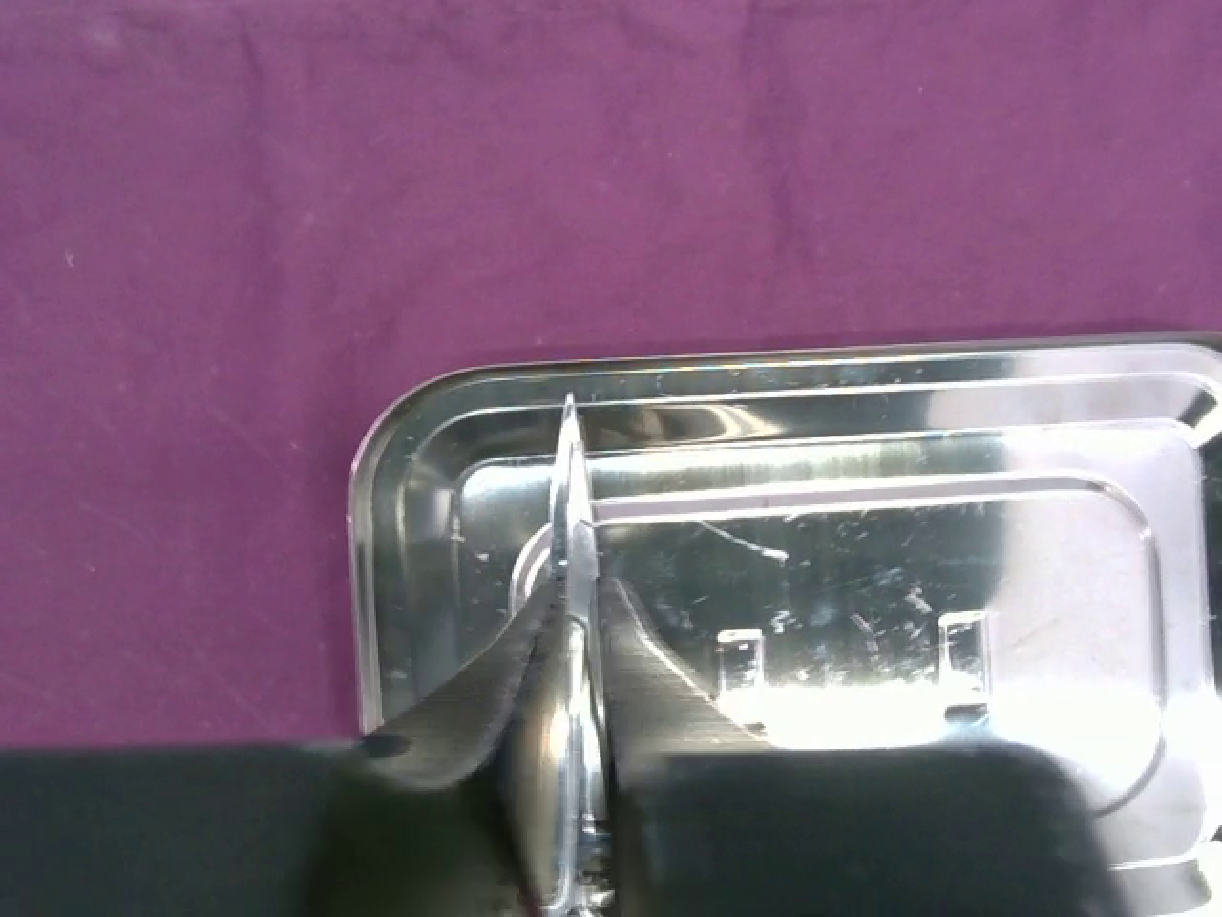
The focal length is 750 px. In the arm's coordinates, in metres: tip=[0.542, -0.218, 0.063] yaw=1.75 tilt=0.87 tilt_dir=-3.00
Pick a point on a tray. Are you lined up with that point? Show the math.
Tray: at (888, 545)
Spot straight below the gripper: (581, 566)
Offset right in the picture: about 0.078 m
Offset up in the picture: about 0.004 m
Picture right, in the arm's axes = (cos(yaw), sin(yaw)) = (cos(1.75), sin(1.75)) = (-0.178, 0.984)
Picture up, in the arm's axes = (-sin(yaw), cos(yaw)) = (-0.984, -0.178)
Move = offset right * picture right + offset up * picture up = 0.078 * (-0.178, 0.984) + 0.004 * (-0.984, -0.178) = (-0.018, 0.076) m
Goal = tip + move = (0.542, -0.218) + (-0.018, 0.076) = (0.524, -0.142) m
Distance to move = sqrt((-0.018)^2 + 0.076^2) = 0.078 m
Lined up (within 0.02 m)? 0.078 >= 0.02, so no
